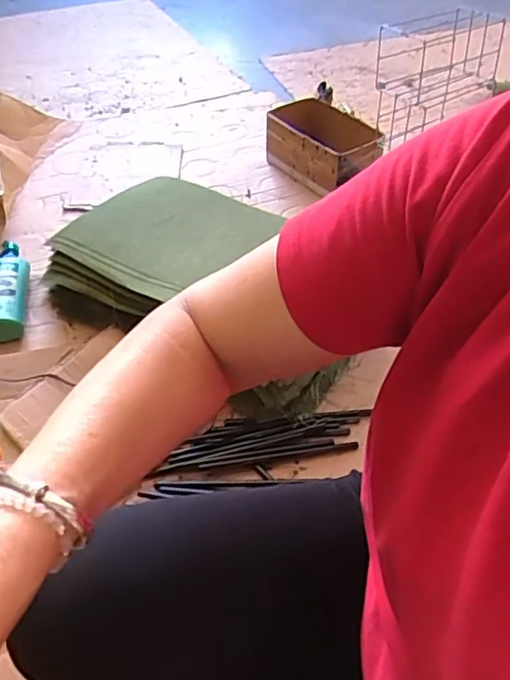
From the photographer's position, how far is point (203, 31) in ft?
7.196

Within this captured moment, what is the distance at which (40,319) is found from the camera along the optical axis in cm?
117.7

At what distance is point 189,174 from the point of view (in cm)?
152.8

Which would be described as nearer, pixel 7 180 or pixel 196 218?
pixel 196 218

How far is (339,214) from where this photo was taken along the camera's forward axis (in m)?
0.309

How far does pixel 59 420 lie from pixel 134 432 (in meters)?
0.042

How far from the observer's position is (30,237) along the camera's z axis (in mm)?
1326

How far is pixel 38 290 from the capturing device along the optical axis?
1.227 metres

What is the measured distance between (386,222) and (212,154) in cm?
141.6

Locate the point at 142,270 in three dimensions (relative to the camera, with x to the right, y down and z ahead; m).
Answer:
(-0.206, -0.127, 1.049)

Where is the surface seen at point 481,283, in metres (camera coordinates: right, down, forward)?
(0.103, -0.026, 0.258)

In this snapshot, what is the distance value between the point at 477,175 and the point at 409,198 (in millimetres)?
34

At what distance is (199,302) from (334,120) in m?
1.230

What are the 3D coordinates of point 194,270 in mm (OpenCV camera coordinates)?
(-113, -129, 1065)

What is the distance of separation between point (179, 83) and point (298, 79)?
1.343 feet

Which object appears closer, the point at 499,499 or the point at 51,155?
the point at 499,499

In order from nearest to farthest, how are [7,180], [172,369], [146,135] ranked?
[172,369] → [7,180] → [146,135]

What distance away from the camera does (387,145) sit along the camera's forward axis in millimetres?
1381

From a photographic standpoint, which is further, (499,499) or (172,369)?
(172,369)

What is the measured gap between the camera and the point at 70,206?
1411 millimetres

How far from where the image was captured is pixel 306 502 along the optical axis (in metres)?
0.510

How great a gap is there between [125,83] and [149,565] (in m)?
1.837

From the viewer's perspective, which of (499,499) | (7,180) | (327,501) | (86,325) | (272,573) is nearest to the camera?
(499,499)
